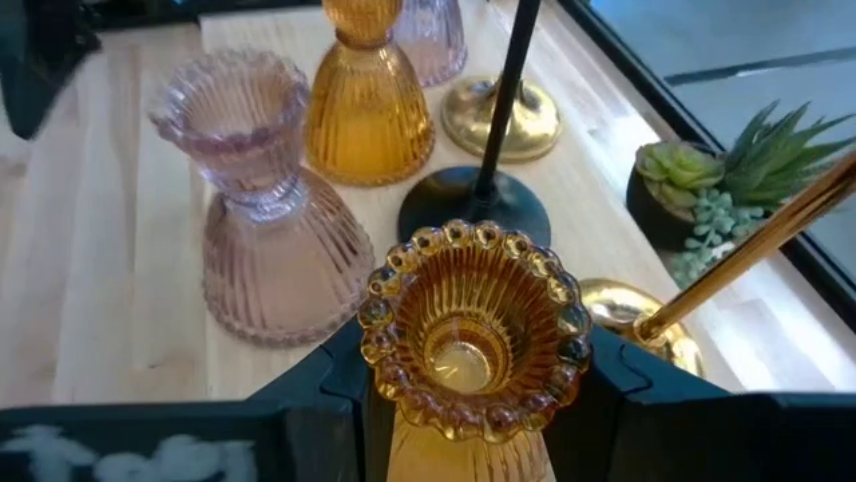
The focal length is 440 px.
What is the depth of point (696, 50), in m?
2.104
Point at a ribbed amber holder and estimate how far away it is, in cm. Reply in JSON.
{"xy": [474, 315], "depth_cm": 9.3}
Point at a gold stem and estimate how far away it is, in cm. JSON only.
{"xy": [831, 188], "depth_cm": 8.5}
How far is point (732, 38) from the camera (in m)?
2.185
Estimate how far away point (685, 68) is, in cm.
201.4
